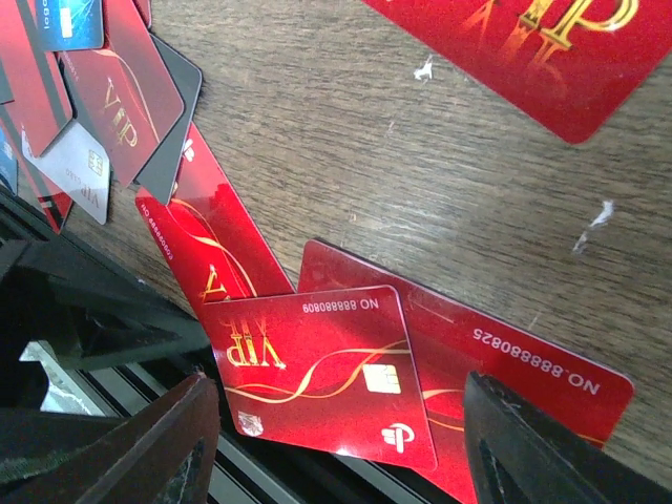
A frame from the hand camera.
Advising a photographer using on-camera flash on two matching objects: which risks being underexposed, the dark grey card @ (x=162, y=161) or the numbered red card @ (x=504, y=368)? the dark grey card
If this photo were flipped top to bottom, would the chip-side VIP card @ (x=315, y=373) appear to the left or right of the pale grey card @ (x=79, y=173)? right
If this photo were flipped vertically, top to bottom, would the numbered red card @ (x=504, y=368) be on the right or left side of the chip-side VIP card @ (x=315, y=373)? right
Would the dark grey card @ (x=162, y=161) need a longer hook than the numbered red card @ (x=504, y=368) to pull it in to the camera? yes
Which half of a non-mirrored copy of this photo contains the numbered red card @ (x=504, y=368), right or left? right
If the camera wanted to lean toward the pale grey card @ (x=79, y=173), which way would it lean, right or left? left
